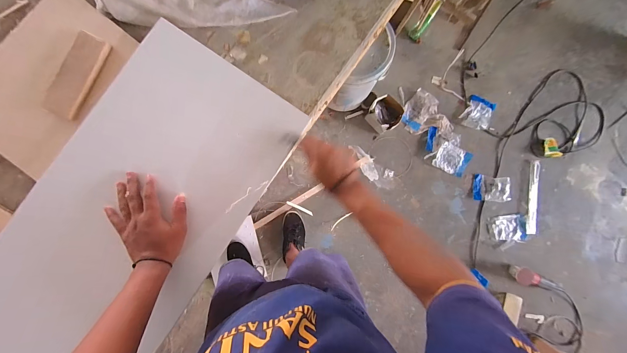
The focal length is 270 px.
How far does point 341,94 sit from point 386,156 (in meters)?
0.429

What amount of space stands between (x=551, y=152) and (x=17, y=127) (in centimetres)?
196.3

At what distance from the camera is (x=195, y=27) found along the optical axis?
0.518 meters

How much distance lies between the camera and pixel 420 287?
0.383 metres

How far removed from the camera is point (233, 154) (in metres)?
0.474

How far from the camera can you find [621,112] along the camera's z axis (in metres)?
1.438

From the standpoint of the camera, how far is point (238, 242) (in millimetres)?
1226

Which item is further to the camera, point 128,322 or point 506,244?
point 506,244

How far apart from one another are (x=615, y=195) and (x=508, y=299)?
2.747 feet

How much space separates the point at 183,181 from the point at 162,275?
0.159 meters

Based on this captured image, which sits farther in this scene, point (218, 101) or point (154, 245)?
point (218, 101)

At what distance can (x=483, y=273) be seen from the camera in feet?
4.437

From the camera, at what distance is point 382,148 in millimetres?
1393

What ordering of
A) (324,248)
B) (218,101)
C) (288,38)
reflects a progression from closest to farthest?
1. (218,101)
2. (288,38)
3. (324,248)

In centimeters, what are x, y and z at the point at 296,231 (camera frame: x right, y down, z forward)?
(-7.8, 25.6, 124.5)

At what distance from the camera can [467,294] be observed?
12.30 inches

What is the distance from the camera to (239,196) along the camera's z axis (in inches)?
18.60

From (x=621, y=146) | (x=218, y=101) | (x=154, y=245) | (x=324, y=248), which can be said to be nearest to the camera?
(x=154, y=245)

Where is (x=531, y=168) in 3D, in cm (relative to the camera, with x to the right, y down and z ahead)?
(114.9, -4.4, 139.5)

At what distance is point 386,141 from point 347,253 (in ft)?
1.997

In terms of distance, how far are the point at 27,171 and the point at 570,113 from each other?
7.173 ft

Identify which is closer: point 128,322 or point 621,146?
point 128,322

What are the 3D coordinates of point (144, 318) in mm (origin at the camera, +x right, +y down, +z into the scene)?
(-236, 199, 371)
